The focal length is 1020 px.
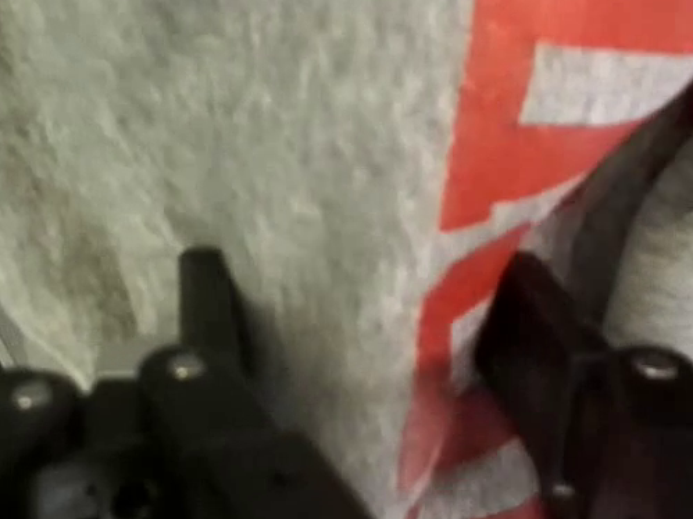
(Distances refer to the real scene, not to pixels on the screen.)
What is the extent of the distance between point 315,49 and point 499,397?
68 mm

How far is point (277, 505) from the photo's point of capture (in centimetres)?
9.4

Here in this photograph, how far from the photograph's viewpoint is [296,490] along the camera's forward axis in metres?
0.10

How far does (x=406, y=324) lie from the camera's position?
0.14 metres

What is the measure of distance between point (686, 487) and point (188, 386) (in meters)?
0.05

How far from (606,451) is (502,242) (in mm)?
31

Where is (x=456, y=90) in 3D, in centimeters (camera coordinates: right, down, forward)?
(1.3, -2.1, 12.8)

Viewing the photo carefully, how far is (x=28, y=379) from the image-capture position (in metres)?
0.12

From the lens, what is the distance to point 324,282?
0.452 ft

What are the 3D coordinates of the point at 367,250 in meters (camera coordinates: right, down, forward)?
(0.002, -0.001, 0.135)

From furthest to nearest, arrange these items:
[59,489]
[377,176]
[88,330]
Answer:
[88,330], [377,176], [59,489]

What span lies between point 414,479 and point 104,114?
2.75 inches

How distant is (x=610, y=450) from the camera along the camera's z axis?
0.12 meters

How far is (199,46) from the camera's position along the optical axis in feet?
0.44

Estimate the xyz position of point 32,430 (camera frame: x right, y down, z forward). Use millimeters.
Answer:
(-34, 19, 108)

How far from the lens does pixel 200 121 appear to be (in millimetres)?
138

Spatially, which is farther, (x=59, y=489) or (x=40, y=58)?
(x=40, y=58)

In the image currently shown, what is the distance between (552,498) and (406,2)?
0.07 meters

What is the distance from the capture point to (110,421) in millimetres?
121

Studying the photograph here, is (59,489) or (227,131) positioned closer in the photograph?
(59,489)

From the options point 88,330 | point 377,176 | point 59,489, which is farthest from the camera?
point 88,330

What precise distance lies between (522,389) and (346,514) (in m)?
0.07

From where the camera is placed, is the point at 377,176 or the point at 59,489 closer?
the point at 59,489
